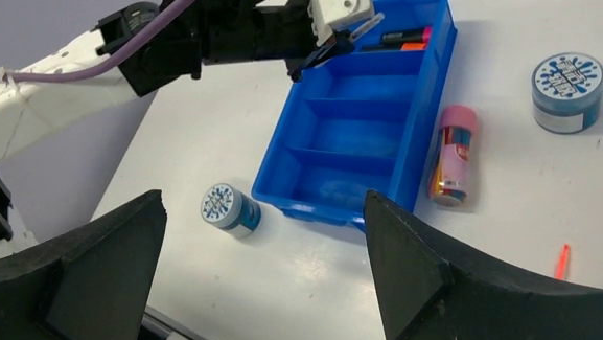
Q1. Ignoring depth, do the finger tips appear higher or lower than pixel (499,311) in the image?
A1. Higher.

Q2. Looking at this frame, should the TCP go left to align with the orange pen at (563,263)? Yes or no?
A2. No.

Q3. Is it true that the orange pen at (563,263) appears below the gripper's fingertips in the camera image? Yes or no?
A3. Yes.

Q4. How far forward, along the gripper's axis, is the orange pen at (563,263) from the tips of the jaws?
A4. 9.6 centimeters.

